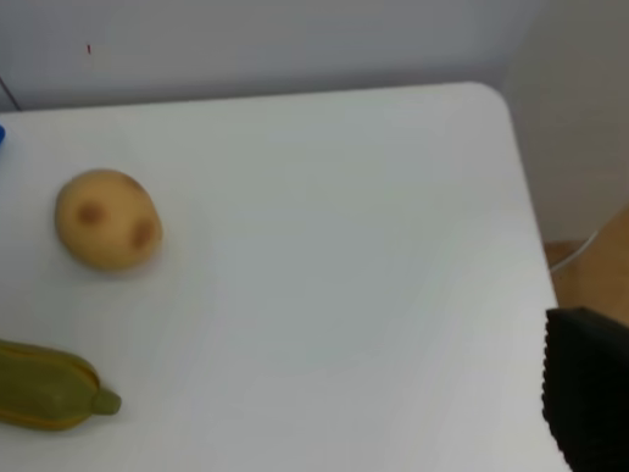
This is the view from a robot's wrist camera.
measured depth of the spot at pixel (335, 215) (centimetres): 55.9
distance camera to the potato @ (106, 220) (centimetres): 52.0
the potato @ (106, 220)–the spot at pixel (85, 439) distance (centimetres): 14.8
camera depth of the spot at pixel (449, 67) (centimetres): 60.6
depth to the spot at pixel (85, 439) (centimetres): 49.8
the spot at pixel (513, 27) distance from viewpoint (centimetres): 56.0
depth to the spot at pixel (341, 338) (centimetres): 52.1
